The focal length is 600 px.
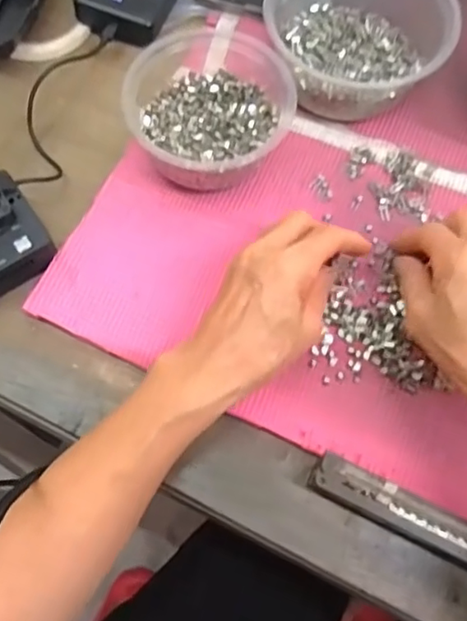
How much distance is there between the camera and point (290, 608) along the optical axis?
579mm

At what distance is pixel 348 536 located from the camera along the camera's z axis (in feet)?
1.251

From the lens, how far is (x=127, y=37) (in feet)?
1.610

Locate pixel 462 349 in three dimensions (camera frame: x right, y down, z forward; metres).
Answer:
(0.122, 0.021, 0.332)

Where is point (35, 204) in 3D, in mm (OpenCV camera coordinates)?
(-149, -79, 441)

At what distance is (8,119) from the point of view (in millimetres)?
466

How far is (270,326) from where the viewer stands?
0.342 metres

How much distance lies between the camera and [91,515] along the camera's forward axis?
1.059 feet

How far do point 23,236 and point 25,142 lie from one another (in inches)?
4.17

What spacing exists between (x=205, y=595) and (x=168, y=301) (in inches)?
13.03

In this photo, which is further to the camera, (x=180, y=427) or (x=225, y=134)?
(x=225, y=134)

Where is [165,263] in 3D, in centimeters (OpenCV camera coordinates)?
(-4.9, -3.4, 42.5)

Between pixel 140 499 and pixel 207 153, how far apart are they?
9.10 inches

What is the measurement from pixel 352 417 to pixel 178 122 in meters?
0.242

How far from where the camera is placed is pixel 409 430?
39.4cm

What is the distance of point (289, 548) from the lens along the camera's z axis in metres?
0.378

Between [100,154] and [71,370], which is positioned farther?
[100,154]

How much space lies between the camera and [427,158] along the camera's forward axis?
471 mm

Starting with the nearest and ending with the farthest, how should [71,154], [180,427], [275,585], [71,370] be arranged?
[180,427]
[71,370]
[71,154]
[275,585]

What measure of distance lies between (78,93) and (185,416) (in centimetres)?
30.1

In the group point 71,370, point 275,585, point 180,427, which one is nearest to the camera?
point 180,427

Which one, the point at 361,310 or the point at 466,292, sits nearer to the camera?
the point at 466,292

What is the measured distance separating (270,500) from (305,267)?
5.97 inches
